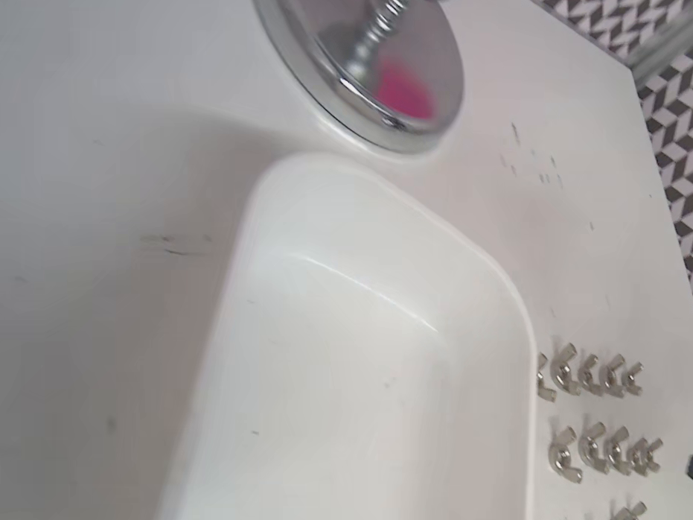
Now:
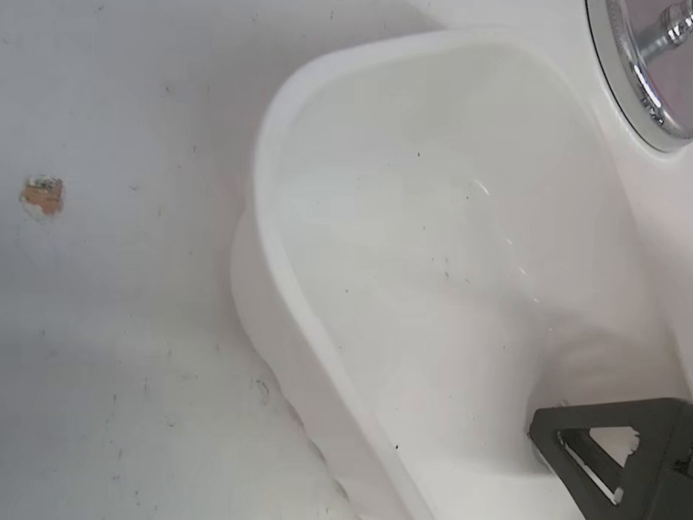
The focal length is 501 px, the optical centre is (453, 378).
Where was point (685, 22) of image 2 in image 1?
[389, 10]
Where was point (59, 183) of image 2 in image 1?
out of view
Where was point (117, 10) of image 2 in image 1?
out of view
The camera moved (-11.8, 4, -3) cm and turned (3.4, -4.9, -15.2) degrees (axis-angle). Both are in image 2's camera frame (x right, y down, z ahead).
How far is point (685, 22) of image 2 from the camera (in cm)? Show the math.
In image 1: (389, 10)
Lens distortion: small, but non-square pixels can throw off triangulation
Depth ~ 35.2 cm
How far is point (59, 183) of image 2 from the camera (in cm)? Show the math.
In image 1: out of view, so can't triangulate
Depth ~ 14.6 cm
